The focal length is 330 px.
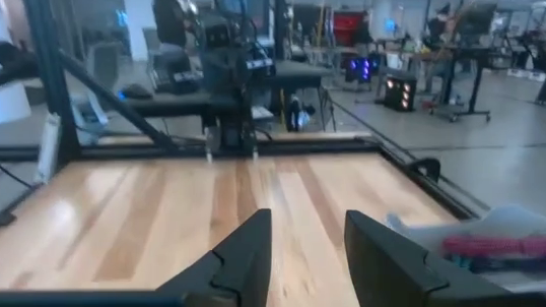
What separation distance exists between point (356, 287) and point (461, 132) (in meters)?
4.270

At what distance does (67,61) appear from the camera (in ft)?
2.121

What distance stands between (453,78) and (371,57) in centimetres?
116.6

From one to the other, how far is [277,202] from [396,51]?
4.778 m

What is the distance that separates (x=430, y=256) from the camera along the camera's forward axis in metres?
0.071

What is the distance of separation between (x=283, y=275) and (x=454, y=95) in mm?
5222

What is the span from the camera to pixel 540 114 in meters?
4.501

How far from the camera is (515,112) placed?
14.987 ft

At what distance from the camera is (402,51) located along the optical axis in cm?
468.3

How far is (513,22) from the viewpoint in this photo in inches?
194.96

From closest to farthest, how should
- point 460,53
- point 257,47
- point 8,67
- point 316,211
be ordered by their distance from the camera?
point 316,211, point 257,47, point 8,67, point 460,53

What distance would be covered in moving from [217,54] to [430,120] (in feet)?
13.910

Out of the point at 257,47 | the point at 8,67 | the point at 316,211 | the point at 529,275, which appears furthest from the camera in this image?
the point at 8,67

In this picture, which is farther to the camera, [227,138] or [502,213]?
[227,138]

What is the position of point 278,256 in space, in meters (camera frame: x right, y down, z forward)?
(0.007, 0.133, 0.422)

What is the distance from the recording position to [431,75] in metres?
4.748

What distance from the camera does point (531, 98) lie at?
4985 mm

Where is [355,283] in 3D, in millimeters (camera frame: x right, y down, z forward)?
(24, 37, 93)

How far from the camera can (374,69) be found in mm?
5064

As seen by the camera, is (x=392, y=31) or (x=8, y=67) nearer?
(x=8, y=67)

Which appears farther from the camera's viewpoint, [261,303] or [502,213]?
[502,213]

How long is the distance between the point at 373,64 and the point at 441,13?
115.0cm

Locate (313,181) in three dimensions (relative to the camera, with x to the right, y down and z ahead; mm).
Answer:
(77, 54, 632)
